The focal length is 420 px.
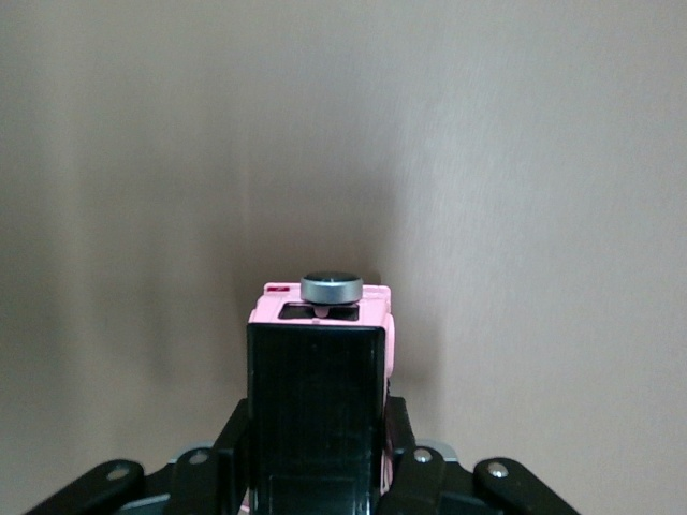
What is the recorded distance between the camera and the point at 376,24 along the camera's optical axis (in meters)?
0.154

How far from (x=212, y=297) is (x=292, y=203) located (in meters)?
0.051

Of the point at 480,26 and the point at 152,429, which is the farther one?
the point at 152,429

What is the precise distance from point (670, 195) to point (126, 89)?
0.214 m

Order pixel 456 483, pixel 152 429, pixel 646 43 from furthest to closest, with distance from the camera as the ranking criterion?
pixel 152 429
pixel 646 43
pixel 456 483

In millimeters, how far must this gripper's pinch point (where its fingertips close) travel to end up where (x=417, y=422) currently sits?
41

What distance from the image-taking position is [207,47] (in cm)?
15.6

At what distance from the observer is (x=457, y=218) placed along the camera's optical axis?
162 millimetres

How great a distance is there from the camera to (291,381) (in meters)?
0.117

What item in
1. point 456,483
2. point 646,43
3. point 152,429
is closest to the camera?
point 456,483

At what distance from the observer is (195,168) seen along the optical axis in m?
0.162

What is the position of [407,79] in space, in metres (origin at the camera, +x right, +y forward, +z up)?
(0.023, 0.156, 0.069)

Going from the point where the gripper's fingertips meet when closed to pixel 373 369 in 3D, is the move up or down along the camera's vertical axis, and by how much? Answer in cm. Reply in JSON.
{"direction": "up", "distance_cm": 3.2}

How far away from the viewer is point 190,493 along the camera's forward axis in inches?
3.70

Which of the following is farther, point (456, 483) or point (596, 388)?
point (596, 388)

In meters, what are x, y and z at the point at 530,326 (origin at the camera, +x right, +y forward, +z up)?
(0.074, 0.167, -0.026)

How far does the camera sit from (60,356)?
174mm

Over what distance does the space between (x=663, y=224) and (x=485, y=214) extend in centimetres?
6.9

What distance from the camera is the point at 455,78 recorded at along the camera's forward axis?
6.12 inches

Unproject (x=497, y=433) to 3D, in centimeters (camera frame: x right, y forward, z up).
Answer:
(6.3, 17.3, -7.2)

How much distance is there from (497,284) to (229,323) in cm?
10.9

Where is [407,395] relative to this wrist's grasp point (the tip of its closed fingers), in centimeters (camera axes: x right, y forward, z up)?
(3.5, 0.8, 0.7)

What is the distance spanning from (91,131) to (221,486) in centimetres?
13.9

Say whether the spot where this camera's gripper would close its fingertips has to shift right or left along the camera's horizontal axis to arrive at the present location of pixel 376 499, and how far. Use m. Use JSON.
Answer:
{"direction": "right", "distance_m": 0.019}

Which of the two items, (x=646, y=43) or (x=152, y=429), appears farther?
(x=152, y=429)

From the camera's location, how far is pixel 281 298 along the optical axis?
0.133m

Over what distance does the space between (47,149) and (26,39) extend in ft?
0.134
